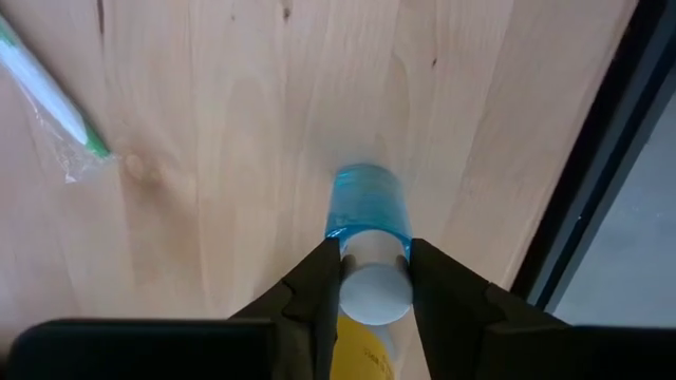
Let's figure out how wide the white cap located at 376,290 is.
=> 1.7 cm.
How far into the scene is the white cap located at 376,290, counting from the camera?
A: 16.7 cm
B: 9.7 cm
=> B
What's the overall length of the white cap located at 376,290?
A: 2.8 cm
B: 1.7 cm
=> A
